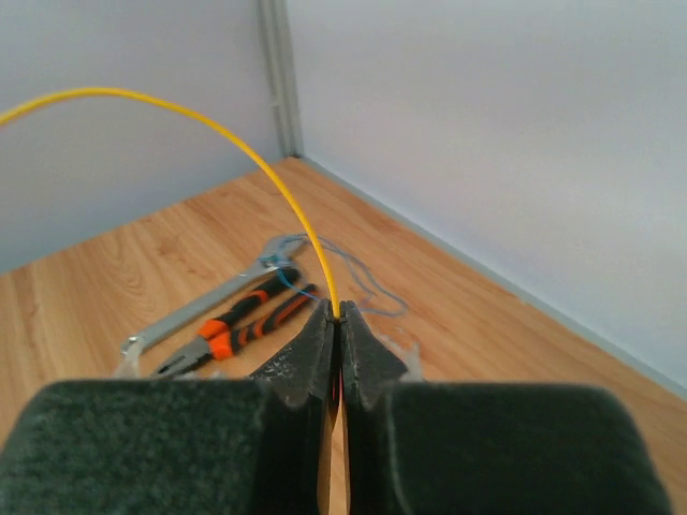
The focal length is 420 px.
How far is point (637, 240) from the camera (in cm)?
36.5
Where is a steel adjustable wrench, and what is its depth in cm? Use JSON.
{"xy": [284, 246], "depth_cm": 54.3}
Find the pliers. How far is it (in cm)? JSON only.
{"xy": [220, 340], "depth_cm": 42.4}
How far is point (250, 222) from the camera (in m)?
0.612
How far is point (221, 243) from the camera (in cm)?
58.1
